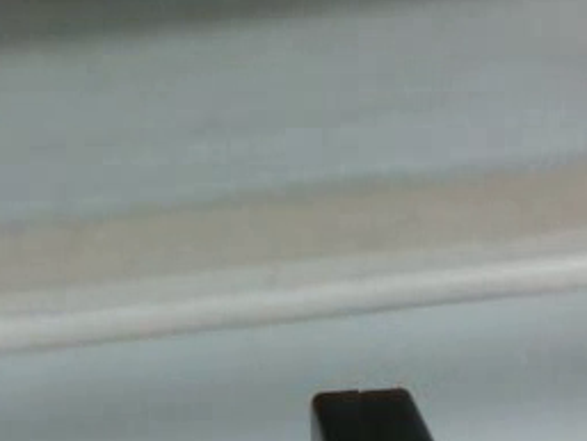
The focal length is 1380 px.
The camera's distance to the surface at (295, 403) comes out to 40.5 cm.
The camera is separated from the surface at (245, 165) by 43.7 cm.
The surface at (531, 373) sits 41.3 cm from the camera.
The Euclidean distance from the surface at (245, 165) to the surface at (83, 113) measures 5.7 cm.
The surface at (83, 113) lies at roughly 44.7 cm from the camera.
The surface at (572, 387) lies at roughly 41.1 cm from the camera.
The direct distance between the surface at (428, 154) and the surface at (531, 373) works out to 7.5 cm.
